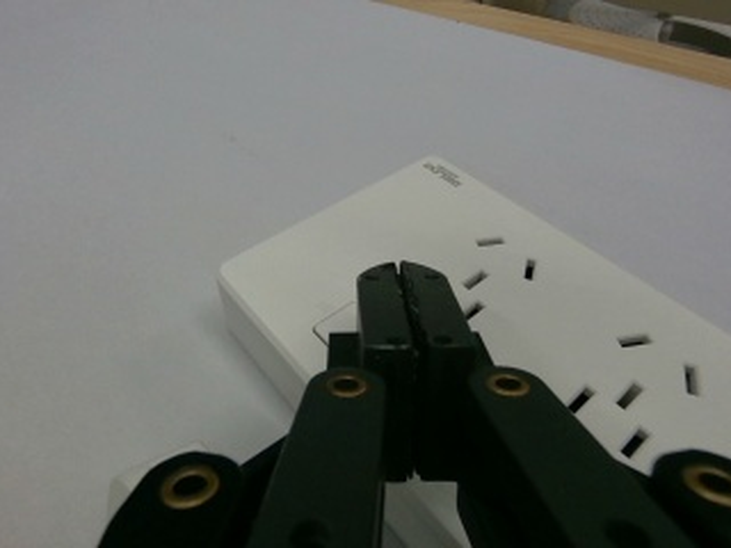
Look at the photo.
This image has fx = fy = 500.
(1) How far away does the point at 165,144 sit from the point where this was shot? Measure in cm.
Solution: 21.4 centimetres from the camera.
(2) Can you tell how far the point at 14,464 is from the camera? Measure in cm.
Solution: It's about 11.9 centimetres away.
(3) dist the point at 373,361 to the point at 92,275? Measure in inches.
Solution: Looks like 5.0 inches.
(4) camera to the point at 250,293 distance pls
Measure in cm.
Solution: It's roughly 12.6 centimetres from the lens.
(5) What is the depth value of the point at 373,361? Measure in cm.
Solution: 7.5 centimetres, roughly.
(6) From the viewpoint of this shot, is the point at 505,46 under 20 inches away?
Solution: Yes.
